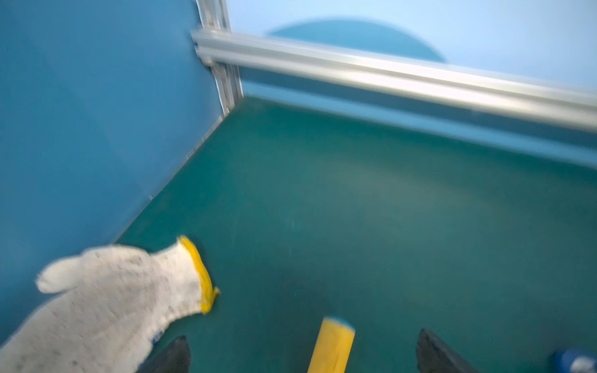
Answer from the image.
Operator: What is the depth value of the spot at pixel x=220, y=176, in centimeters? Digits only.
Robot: 28.7
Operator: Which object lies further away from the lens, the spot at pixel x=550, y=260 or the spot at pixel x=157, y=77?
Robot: spot at pixel x=157, y=77
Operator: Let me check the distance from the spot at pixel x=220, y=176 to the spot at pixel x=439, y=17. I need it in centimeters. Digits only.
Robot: 33.8
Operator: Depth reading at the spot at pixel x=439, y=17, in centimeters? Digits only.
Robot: 30.1
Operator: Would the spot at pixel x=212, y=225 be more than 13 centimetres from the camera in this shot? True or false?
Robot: true
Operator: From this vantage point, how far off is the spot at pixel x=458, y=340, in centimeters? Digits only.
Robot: 17.5
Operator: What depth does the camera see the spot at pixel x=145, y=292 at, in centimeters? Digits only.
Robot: 18.6
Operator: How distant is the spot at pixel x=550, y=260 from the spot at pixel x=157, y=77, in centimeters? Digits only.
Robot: 51.2
